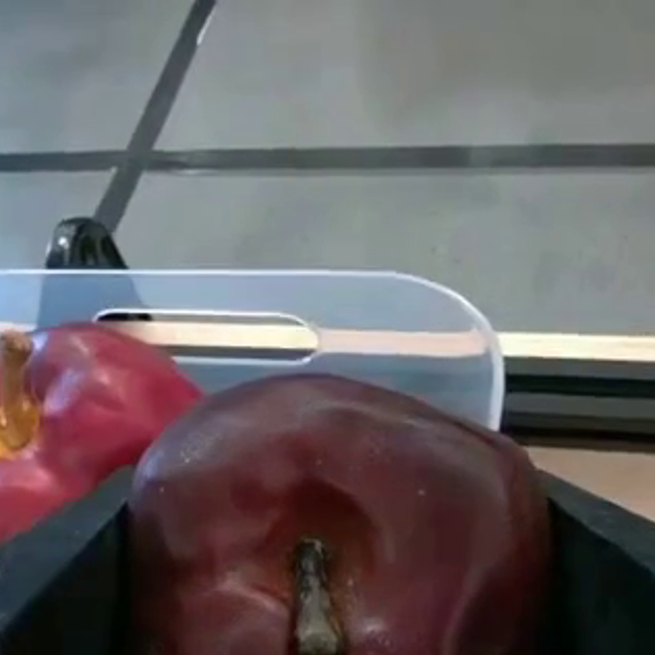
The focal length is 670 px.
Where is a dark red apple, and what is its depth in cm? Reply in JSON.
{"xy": [324, 560], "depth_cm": 7.7}
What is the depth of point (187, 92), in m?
1.937
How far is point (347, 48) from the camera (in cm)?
189.1
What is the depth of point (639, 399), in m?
0.191
